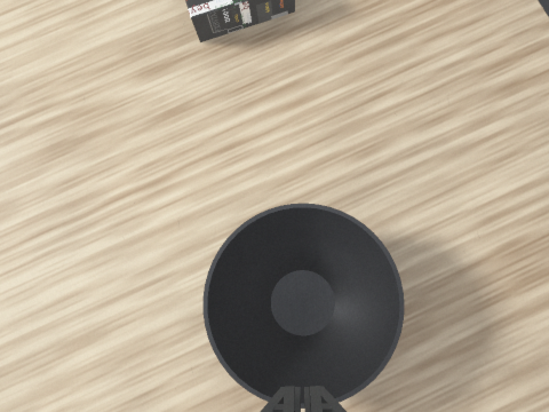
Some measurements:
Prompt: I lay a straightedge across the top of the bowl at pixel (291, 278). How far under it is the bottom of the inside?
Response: 4.1 cm

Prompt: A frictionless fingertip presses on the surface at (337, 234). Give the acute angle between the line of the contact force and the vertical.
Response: 56°

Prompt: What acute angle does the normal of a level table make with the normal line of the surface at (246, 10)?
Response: 90°

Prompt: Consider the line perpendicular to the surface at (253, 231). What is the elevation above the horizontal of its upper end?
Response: 25°

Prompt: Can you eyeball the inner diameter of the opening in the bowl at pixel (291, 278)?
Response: 9.9 cm

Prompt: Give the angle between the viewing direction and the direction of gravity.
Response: 12°

